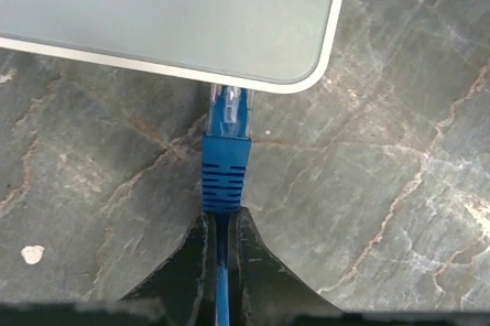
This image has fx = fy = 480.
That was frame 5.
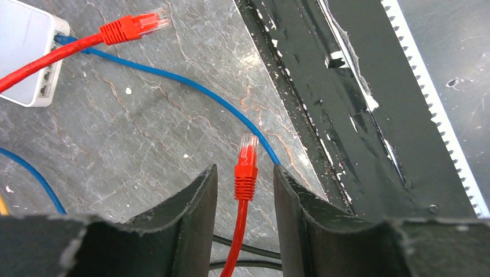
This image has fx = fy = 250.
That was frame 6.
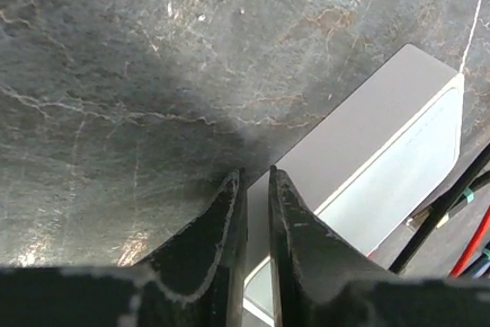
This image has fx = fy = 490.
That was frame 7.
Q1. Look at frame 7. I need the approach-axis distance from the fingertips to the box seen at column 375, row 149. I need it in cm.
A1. About 1.2 centimetres, forward only.

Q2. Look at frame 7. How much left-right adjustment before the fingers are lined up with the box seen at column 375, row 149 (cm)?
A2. Just about 3.8 centimetres to the right.

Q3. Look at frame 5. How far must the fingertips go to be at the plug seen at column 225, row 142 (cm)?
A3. roughly 3.2 centimetres

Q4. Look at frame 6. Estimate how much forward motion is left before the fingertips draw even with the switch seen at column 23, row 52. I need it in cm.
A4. Approx. 15.9 centimetres.

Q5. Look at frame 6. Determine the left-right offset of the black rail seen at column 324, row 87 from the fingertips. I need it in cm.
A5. It's 8.2 centimetres to the right.

